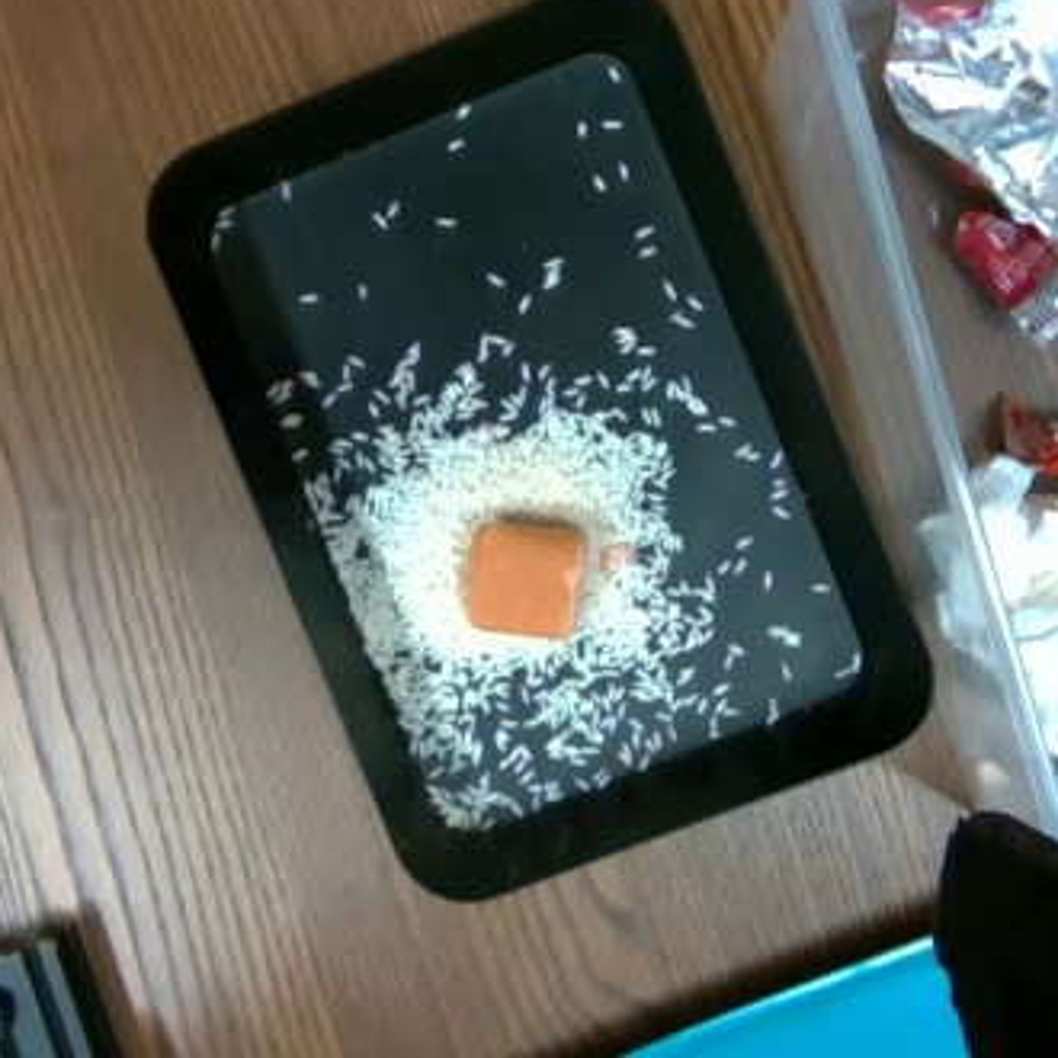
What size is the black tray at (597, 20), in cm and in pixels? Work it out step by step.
Physical span ≈ 29.0 cm
Opposite edges: (386, 67), (686, 821)
Span in the image = √((686 − 386)² + (821 − 67)²) = 811 px
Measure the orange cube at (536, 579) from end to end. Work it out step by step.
Physical span ≈ 3.9 cm
Opposite edges: (468, 572), (582, 585)
Span in the image = √((582 − 468)² + (585 − 572)²) = 115 px
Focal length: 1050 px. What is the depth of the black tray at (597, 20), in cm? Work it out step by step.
Depth = focal length × physical span / span in the image = 1050 × 29.0 / 811 = 37.5 cm
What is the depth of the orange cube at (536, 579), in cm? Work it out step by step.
Depth = focal length × physical span / span in the image = 1050 × 3.9 / 115 = 35.6 cm
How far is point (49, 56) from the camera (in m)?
0.39
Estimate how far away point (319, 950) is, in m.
0.39
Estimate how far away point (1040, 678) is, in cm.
32.5
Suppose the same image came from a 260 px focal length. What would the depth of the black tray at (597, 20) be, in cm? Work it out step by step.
Depth = focal length × physical span / span in the image = 260 × 29.0 / 811 = 9.3 cm
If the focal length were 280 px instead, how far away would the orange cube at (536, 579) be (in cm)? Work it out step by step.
Depth = focal length × physical span / span in the image = 280 × 3.9 / 115 = 9.5 cm
